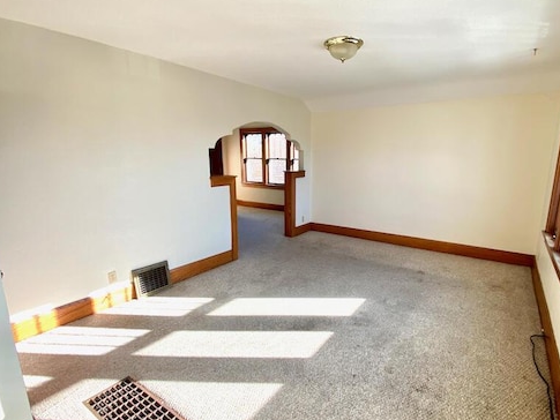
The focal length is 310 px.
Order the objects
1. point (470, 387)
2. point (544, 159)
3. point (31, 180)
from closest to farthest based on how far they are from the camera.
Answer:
point (470, 387) → point (31, 180) → point (544, 159)

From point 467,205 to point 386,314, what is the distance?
7.59 ft

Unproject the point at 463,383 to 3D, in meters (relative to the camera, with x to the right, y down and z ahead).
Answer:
(1.13, 1.07, 1.79)

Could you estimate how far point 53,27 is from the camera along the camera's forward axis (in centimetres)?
240

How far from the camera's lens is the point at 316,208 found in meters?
5.57

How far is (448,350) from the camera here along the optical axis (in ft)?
6.97

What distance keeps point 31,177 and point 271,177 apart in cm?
551

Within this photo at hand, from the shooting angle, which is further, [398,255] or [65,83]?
[398,255]

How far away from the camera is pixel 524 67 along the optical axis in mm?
2886

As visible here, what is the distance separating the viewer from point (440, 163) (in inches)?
163

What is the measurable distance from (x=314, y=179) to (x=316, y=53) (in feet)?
9.68

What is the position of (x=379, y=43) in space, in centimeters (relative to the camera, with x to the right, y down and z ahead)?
(79, -130, 238)

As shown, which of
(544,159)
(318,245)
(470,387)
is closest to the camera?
(470,387)

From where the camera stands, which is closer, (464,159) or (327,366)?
(327,366)

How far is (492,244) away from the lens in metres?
3.86

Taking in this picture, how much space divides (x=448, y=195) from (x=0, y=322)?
451 cm

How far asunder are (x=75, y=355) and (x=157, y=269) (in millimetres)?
1090

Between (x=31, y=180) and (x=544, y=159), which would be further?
(x=544, y=159)

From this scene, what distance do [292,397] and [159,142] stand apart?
2.58 metres

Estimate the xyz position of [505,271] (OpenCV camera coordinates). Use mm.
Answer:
(2724, 744, 3480)

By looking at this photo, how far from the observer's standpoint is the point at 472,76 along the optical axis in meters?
3.28

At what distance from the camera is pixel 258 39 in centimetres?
242

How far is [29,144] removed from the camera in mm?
2444
